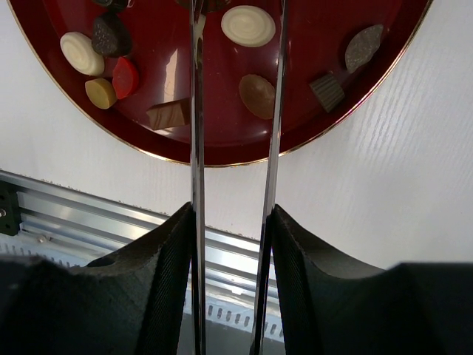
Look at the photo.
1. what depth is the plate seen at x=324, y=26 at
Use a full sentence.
The camera is separated from the plate seen at x=324, y=26 by 8.0 inches.
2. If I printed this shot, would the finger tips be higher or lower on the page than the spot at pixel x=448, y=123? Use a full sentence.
The finger tips are lower in the shot.
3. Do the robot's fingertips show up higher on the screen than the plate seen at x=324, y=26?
No.
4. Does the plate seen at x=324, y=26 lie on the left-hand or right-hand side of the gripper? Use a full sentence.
The plate seen at x=324, y=26 is positioned to the gripper's right.
